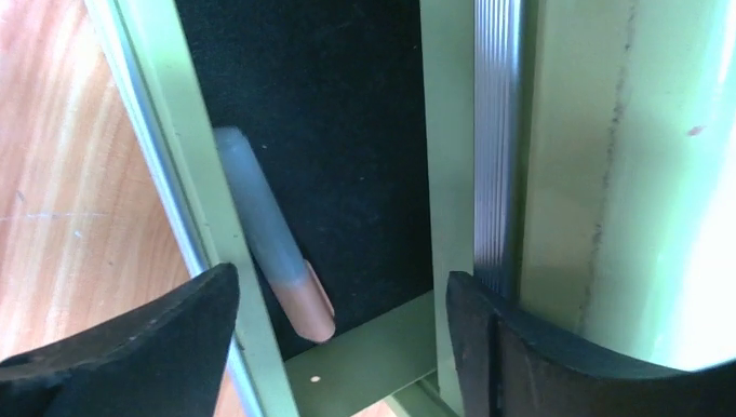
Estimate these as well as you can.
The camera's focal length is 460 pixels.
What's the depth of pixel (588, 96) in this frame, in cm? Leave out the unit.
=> 8.3
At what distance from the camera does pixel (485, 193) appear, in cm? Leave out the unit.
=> 11.2
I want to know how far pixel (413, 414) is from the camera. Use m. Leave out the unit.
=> 0.222
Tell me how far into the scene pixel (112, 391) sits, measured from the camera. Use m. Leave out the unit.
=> 0.079
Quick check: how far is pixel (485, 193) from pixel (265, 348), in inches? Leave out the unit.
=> 4.1
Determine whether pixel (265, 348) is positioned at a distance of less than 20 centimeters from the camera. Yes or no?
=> Yes
